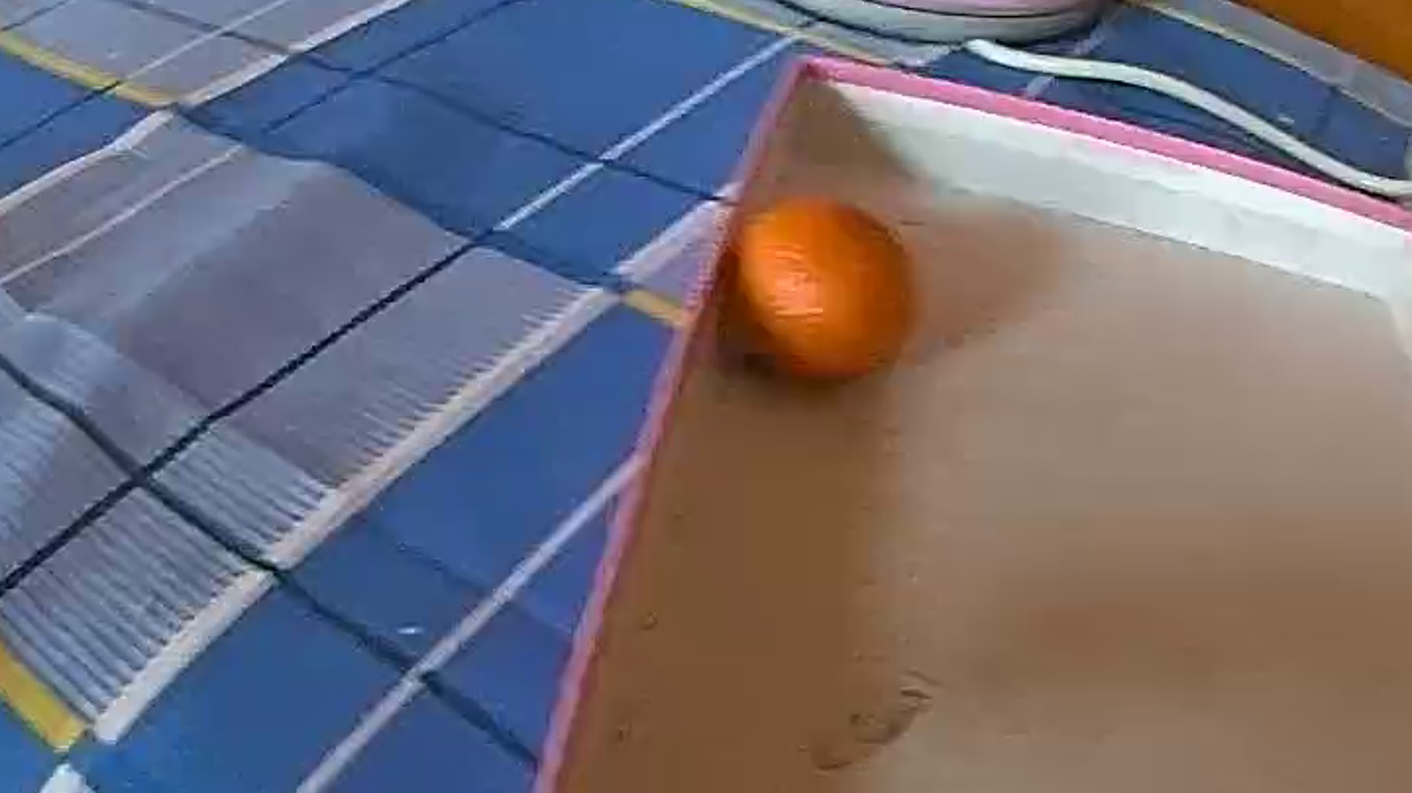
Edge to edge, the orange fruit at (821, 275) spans 3.5 cm.
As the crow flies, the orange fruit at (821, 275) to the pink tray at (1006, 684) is 8.7 cm.
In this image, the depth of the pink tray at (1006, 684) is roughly 21.0 cm.
